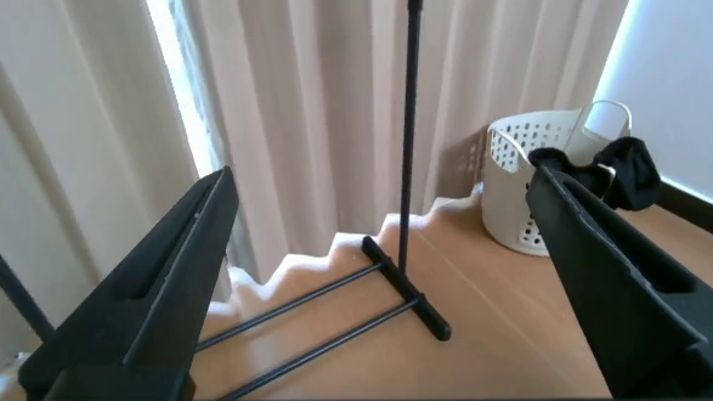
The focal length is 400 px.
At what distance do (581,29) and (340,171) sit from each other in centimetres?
91.6

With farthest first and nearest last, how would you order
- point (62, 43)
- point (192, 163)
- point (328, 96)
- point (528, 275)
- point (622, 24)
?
point (622, 24), point (528, 275), point (328, 96), point (192, 163), point (62, 43)

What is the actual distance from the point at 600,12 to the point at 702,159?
1.890 feet

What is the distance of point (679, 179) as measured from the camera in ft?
4.391

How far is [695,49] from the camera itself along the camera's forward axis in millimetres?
1196

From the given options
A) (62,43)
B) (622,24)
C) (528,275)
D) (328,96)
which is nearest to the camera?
(62,43)

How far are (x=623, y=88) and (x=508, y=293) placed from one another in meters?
0.896

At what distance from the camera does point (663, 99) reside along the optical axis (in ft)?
4.287

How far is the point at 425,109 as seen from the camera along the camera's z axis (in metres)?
1.123

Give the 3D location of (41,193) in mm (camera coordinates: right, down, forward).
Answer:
(-597, -13, 745)

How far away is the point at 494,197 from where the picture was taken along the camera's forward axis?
1.209 metres

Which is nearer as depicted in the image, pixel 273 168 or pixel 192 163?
pixel 192 163

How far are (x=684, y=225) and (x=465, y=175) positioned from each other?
2.463 ft

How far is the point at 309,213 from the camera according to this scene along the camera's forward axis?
110.4cm

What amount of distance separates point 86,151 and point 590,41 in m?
1.506

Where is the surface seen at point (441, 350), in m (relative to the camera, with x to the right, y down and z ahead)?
(0.209, 0.372, 0.986)

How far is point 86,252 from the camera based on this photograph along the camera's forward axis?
0.823 metres

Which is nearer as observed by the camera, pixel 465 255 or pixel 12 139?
pixel 12 139

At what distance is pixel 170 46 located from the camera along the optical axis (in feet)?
2.401

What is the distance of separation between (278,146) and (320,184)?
16.0 centimetres

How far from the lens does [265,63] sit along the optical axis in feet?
2.786

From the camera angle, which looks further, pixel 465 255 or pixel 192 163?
pixel 465 255

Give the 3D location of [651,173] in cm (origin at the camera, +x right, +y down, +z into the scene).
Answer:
(79.7, -7.4, 106.5)
